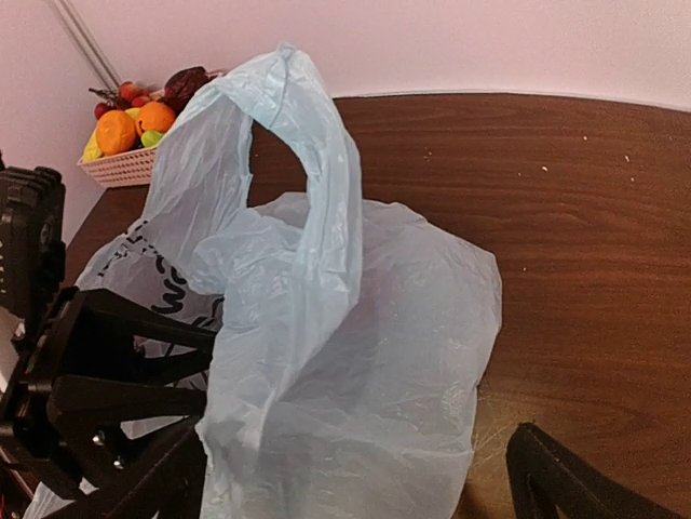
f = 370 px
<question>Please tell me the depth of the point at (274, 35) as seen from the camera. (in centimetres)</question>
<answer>About 50.5 centimetres.</answer>
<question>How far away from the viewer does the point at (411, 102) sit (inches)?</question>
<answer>About 19.3 inches.</answer>
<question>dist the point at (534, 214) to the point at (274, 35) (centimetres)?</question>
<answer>About 47.0 centimetres.</answer>
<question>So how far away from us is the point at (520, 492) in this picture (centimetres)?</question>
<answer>About 7.9 centimetres.</answer>
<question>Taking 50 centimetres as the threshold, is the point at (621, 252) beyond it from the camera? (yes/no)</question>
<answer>No.</answer>
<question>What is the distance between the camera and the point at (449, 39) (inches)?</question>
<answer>About 17.3 inches.</answer>
